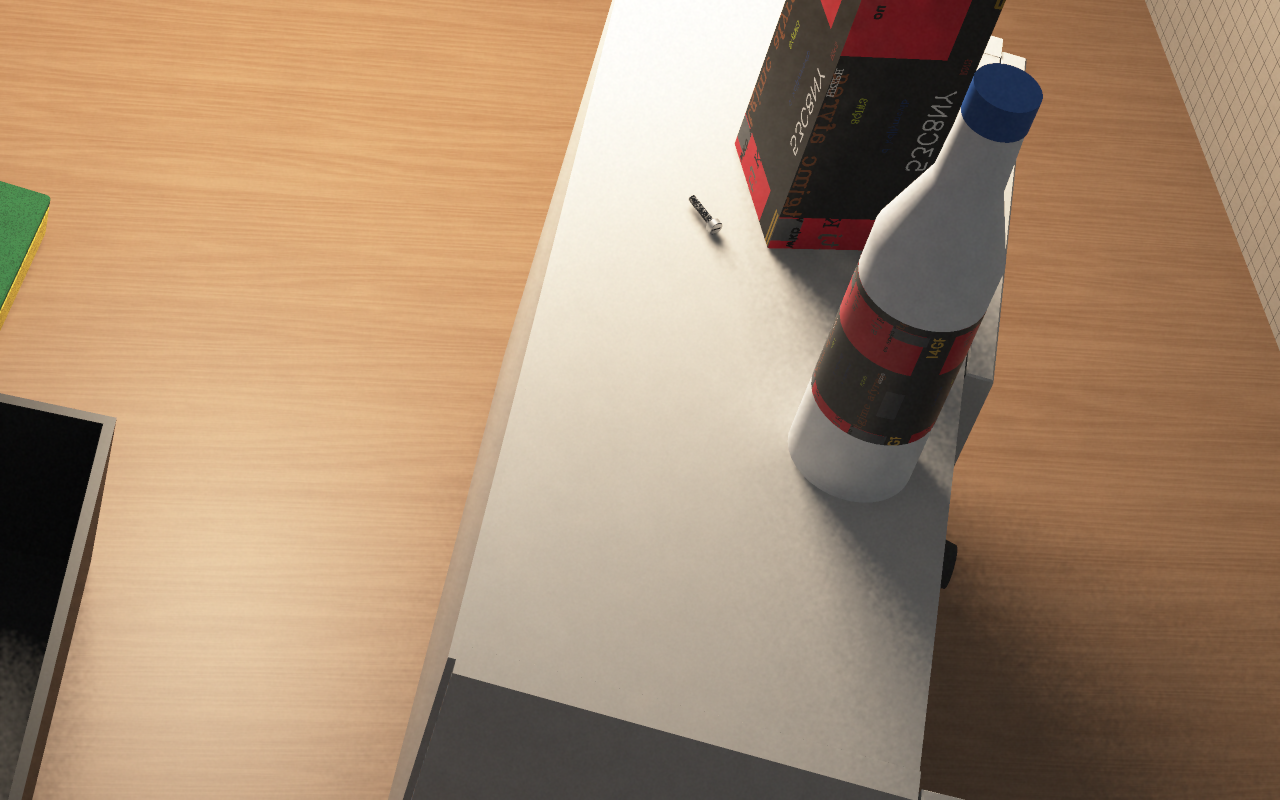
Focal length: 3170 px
Question: The bolt at column 711, row 222 and the spot at pixel column 941, row 614: which is further from the camera?
1) the bolt at column 711, row 222
2) the spot at pixel column 941, row 614
Answer: 2

Question: The spot at pixel column 529, row 212 and the bottle at column 915, row 302: which is further from the camera?
1) the bottle at column 915, row 302
2) the spot at pixel column 529, row 212
Answer: 2

Question: In this picture, how far from the camera is the spot at pixel column 1011, row 288?
1) 6.36 m
2) 3.63 m
3) 2.07 m
Answer: 3

Question: What's the distance to the spot at pixel column 1042, row 561 from the camera position?
1) 1.92 m
2) 1.19 m
Answer: 1

Question: What's the length of the vector from the spot at pixel column 529, row 212 to the bottle at column 915, row 302?
1) 0.23 m
2) 0.39 m
3) 0.69 m
4) 0.13 m
Answer: 3

